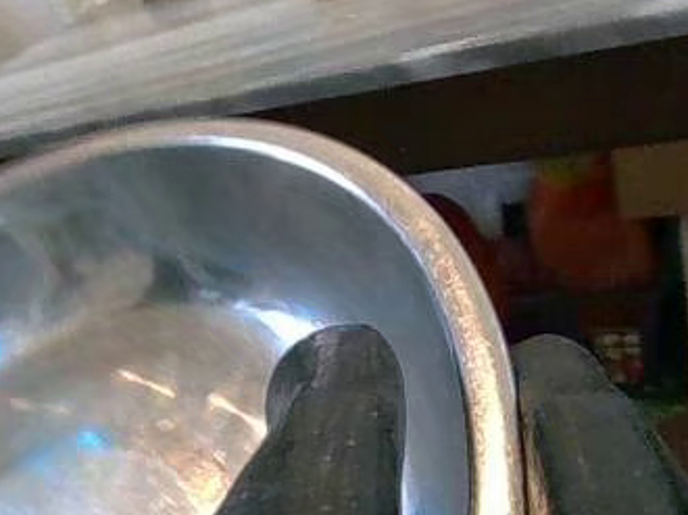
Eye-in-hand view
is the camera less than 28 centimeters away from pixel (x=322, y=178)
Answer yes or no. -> yes
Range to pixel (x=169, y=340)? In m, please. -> That's 0.168 meters.
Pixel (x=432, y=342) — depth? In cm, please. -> Estimated at 10.8 centimeters.
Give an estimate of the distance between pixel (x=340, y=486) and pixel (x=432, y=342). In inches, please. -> My estimate is 1.7 inches.
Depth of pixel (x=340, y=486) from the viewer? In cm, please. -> I'd estimate 6.8 centimeters.
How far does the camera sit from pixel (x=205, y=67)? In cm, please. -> Close to 64.8 centimeters.
